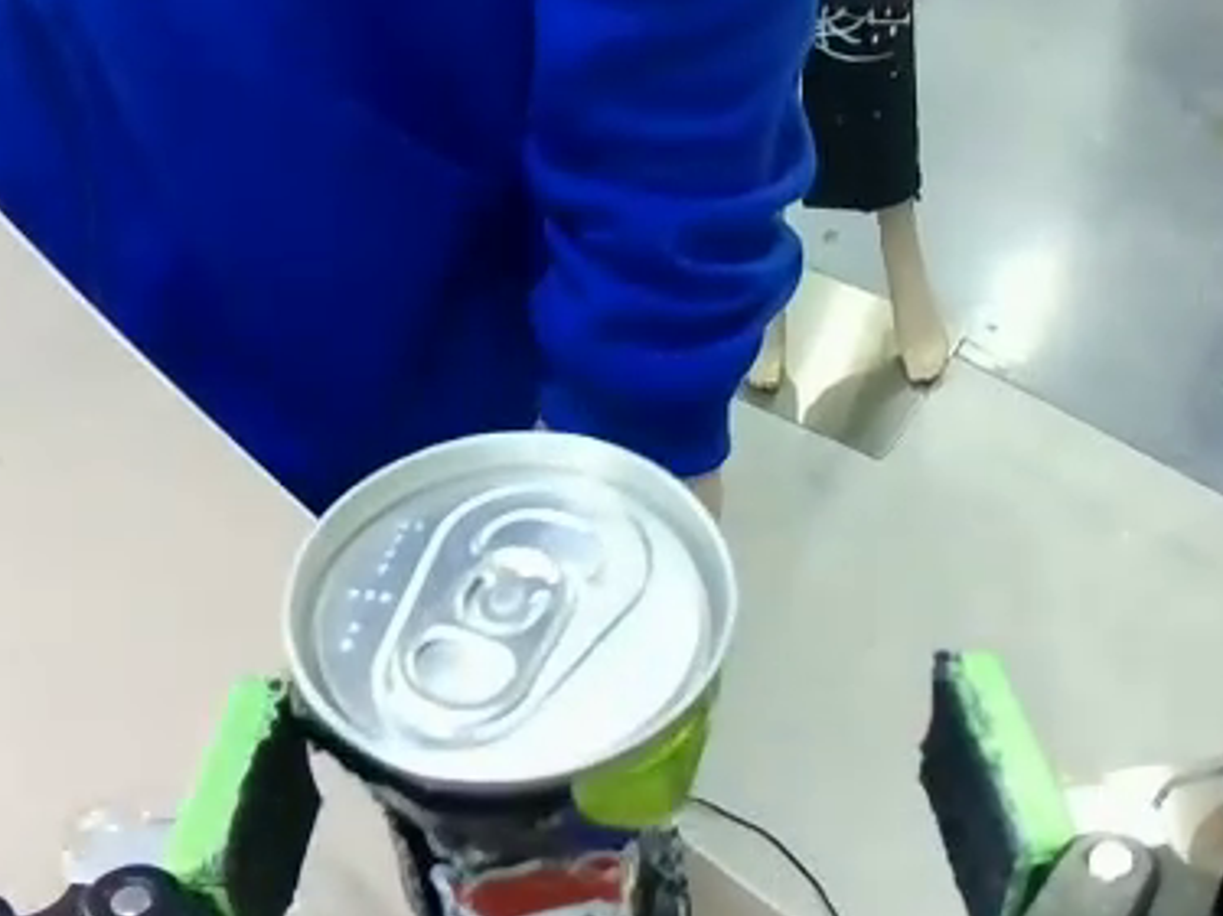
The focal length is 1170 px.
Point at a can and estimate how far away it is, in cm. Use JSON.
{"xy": [510, 614], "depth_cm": 13.0}
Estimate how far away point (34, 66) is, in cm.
41.3
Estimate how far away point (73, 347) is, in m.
0.343
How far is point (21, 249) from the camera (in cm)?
38.5
